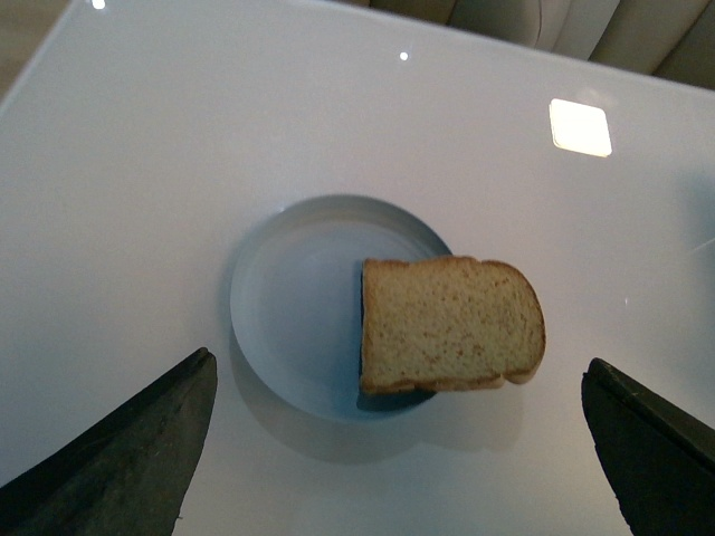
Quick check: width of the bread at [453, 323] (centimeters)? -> 14.1 centimeters.
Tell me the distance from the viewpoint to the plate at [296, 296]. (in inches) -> 14.9 inches.
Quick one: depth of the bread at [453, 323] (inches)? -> 13.8 inches.
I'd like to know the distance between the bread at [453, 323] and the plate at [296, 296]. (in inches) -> 5.2 inches.
